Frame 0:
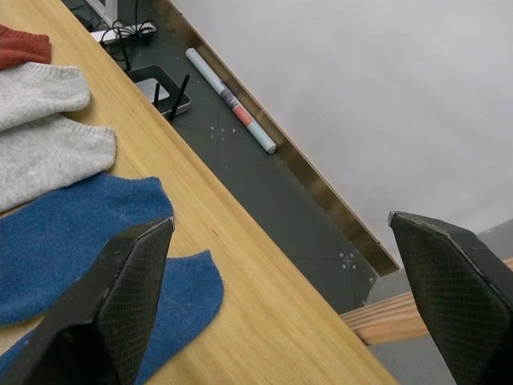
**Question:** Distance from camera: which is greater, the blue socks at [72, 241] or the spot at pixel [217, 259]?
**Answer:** spot at pixel [217, 259]

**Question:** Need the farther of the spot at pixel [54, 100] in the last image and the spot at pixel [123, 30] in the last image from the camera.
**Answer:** spot at pixel [123, 30] in the last image

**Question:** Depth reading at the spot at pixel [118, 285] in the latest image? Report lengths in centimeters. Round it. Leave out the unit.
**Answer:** 6

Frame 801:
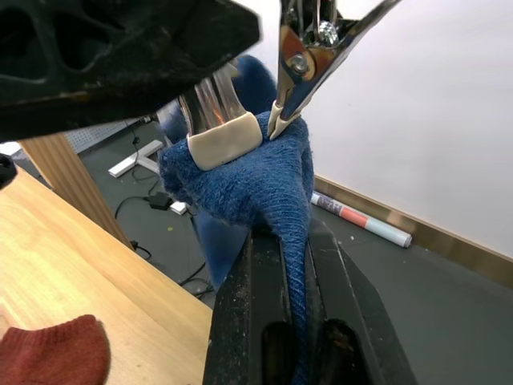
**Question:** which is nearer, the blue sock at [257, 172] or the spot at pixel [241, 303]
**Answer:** spot at pixel [241, 303]

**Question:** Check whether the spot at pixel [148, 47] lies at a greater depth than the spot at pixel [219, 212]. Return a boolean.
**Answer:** false

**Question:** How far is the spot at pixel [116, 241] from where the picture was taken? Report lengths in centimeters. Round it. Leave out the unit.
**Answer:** 31

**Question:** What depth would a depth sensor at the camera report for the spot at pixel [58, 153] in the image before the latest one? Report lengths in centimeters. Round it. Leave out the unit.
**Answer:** 28

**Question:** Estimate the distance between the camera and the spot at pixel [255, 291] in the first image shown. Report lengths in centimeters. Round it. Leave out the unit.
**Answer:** 28

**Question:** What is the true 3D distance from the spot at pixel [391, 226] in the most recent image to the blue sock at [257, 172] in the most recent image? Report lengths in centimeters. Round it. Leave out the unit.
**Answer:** 103

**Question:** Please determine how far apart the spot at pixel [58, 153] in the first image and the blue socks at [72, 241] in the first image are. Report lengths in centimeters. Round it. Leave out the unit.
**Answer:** 9

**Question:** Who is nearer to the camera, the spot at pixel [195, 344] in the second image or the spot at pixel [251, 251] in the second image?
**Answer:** spot at pixel [251, 251] in the second image

